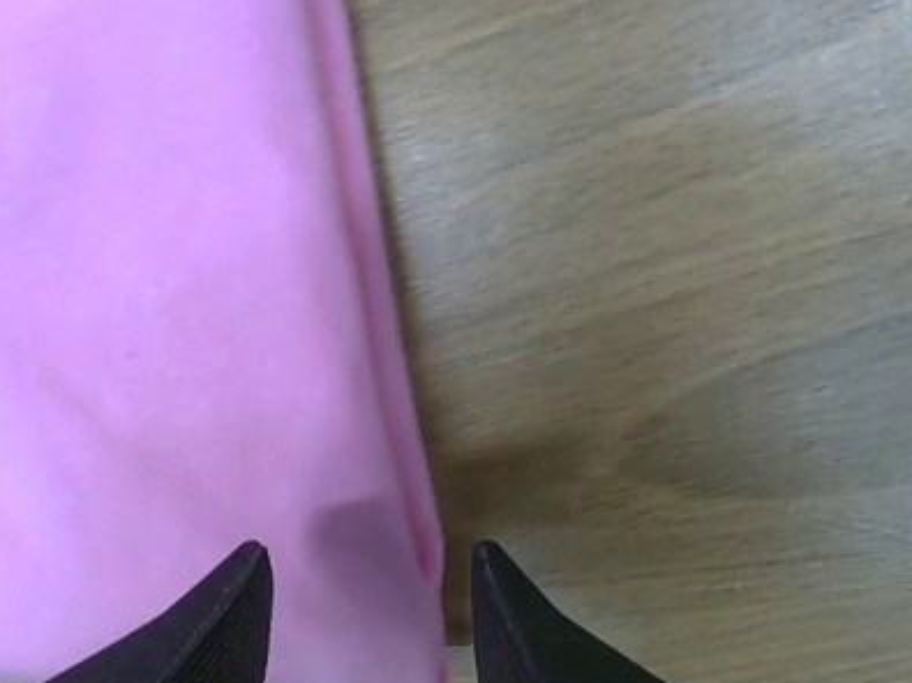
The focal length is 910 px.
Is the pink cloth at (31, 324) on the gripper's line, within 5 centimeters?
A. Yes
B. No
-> B
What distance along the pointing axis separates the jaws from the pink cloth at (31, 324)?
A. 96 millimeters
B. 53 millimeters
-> B
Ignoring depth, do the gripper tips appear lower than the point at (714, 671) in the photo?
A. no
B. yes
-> A
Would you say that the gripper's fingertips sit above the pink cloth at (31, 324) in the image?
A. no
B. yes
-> A
